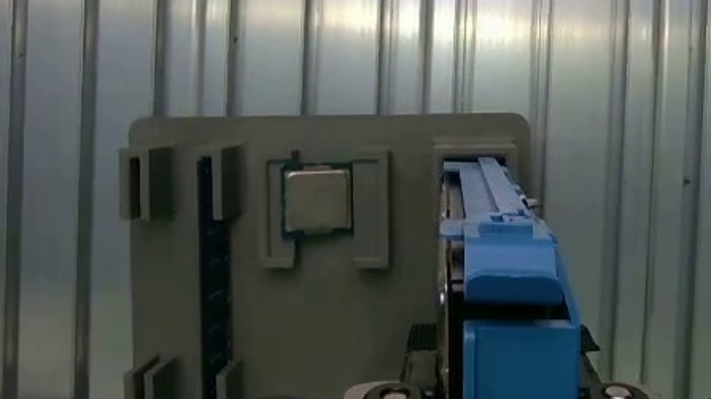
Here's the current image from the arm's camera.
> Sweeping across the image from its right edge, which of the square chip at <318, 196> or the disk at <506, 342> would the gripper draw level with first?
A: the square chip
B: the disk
B
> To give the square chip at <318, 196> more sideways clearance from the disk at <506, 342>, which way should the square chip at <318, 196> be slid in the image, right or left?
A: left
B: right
A
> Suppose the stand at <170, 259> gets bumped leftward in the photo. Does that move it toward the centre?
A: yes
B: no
B
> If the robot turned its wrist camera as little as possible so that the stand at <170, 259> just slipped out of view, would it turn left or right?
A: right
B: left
A
